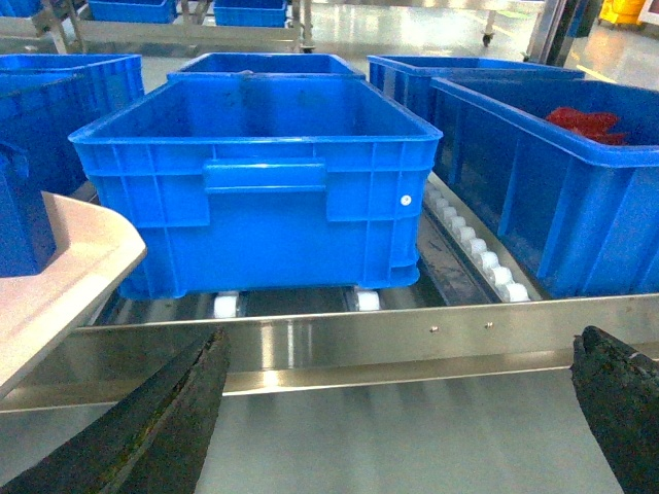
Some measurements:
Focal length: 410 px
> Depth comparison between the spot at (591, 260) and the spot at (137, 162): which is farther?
the spot at (591, 260)
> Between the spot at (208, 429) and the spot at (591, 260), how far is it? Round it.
roughly 44 cm
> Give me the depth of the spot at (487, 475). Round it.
roughly 63 cm
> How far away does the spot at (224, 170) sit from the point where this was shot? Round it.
roughly 34 cm
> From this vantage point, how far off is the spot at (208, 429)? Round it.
roughly 9 cm
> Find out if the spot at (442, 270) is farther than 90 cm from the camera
no
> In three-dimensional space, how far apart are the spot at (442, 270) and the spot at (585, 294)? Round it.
roughly 15 cm
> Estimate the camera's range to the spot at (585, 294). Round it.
roughly 44 cm
